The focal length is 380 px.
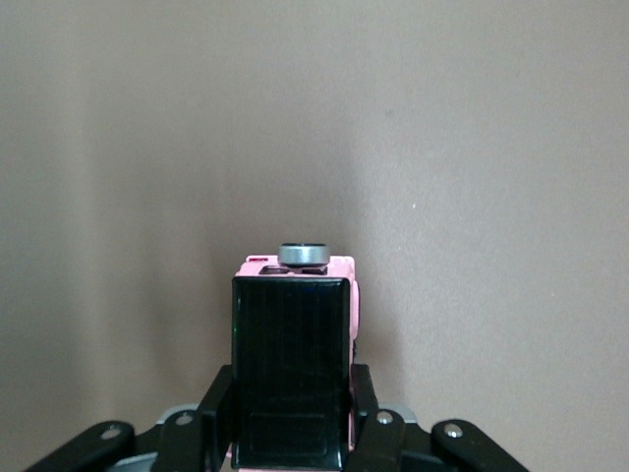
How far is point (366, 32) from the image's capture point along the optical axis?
18.0cm

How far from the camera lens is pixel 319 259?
0.447ft

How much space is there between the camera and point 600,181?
6.88 inches

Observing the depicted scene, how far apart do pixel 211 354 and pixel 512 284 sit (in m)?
0.146

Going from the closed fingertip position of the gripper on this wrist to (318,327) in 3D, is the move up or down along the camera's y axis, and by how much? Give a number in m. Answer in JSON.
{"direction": "up", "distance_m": 0.033}

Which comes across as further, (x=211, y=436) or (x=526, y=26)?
(x=526, y=26)

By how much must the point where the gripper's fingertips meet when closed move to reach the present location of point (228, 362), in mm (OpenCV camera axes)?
(-33, -3, 19)

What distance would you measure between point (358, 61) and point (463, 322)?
133mm

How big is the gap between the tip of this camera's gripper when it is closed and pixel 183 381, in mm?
59

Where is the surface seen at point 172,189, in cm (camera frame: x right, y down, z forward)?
(-7.0, -2.5, 18.5)

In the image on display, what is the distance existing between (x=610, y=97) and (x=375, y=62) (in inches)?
4.31

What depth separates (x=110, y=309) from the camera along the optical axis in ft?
0.611

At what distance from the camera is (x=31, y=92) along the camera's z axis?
0.188m

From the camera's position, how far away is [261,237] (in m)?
0.182

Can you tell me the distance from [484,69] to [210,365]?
191 millimetres

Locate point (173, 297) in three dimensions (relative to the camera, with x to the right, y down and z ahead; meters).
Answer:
(-0.070, 0.028, 0.185)

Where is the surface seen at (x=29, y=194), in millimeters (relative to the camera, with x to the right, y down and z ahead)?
(-143, -23, 188)

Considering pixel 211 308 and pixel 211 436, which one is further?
pixel 211 308

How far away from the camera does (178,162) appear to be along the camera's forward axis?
0.184 metres

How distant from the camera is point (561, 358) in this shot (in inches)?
6.92

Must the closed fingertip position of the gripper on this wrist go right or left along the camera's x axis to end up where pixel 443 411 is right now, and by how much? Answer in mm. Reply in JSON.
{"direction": "right", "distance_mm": 70}

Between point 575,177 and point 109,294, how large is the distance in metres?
0.229

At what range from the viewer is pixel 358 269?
0.591 feet

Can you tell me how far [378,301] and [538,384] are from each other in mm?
84

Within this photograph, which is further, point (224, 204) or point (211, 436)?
point (224, 204)
